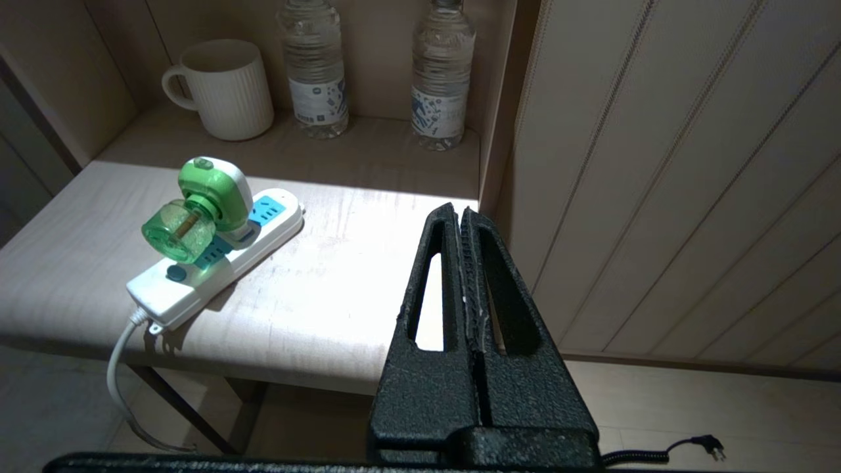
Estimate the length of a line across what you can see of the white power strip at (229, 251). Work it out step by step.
Real span ≈ 16.8 cm
Opposite edges: (145, 310), (299, 204)
Span in pixels = √((299 − 145)² + (310 − 204)²) = 187 px
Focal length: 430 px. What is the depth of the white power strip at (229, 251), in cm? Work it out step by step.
Depth = focal length × real span ÷ span in pixels = 430 × 16.8 ÷ 187 = 38.6 cm
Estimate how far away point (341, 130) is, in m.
0.597
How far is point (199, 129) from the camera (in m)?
0.597
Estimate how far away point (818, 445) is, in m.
1.148
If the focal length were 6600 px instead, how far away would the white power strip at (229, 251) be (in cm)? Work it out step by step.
Depth = focal length × real span ÷ span in pixels = 6600 × 16.8 ÷ 187 = 592.9 cm
